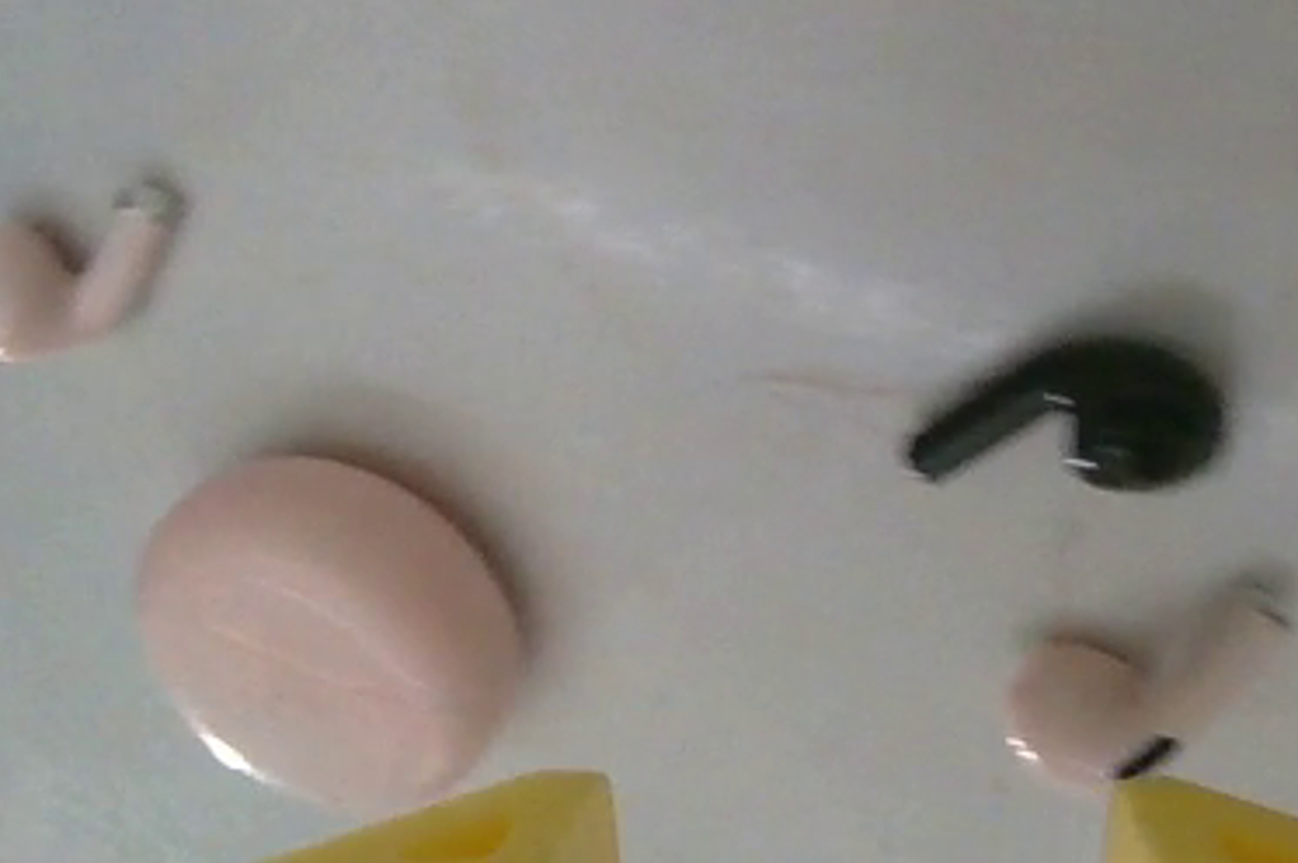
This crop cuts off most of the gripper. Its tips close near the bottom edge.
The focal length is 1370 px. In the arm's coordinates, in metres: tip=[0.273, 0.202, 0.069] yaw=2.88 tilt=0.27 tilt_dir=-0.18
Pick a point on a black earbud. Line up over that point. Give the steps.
Black earbud: pixel (1146, 408)
Where the gripper would land: (998, 444)
Gap right in the picture ≈ 0.014 m
Gap up in the picture ≈ 0.009 m
Picture right, in the arm's axes = (cos(yaw), sin(yaw)) = (cos(2.88), sin(2.88)) = (-0.966, 0.259)
Picture up, in the arm's axes = (-sin(yaw), cos(yaw)) = (-0.259, -0.966)
Move = gap right × picture right + gap up × picture up = 0.014 × (-0.966, 0.259) + 0.009 × (-0.259, -0.966) = (-0.016, -0.005) m
New position = tip + move = (0.273, 0.202) + (-0.016, -0.005) = (0.257, 0.197) m
Length of the move = √((-0.016)² + (-0.005)²) = 0.017 m
Lined up already (within 0.02 m)? 0.017 < 0.02, so yes
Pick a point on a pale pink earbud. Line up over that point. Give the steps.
Pale pink earbud: pixel (40, 311)
Where the gripper would land: (998, 444)
Gap right in the picture ≈ -0.116 m
Gap up in the picture ≈ 0.001 m
Picture right, in the arm's axes = (cos(yaw), sin(yaw)) = (cos(2.88), sin(2.88)) = (-0.966, 0.259)
Picture up, in the arm's axes = (-sin(yaw), cos(yaw)) = (-0.259, -0.966)
Move = gap right × picture right + gap up × picture up = -0.116 × (-0.966, 0.259) + 0.001 × (-0.259, -0.966) = (0.112, -0.031) m
New position = tip + move = (0.273, 0.202) + (0.112, -0.031) = (0.385, 0.171) m
Length of the move = √(0.112² + (-0.031)²) = 0.116 m
Lined up already (within 0.02 m)? 0.116 ≥ 0.02, so no
